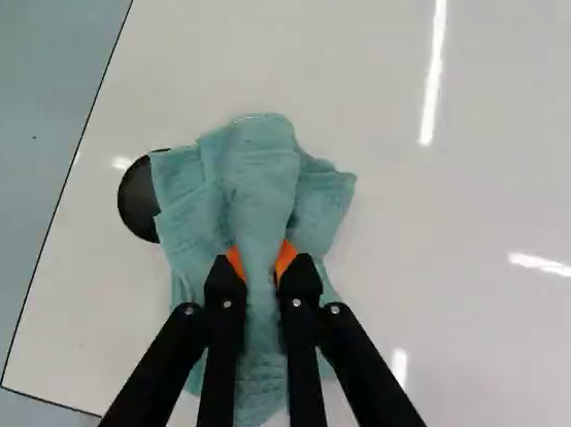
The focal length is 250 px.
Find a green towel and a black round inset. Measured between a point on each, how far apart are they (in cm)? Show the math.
Green towel: pixel (263, 203), depth ≈ 14.4 cm
Black round inset: pixel (139, 208), depth ≈ 22.1 cm
Difference across the image ≈ 11.0 cm
Depth difference = 22.1 − 14.4 = 7.7 cm
Total distance = √(difference across the image² + depth difference²) = √(11.0² + 7.7²) = 13.4 cm
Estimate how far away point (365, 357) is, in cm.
9.9
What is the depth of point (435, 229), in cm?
21.8
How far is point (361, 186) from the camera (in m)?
0.226
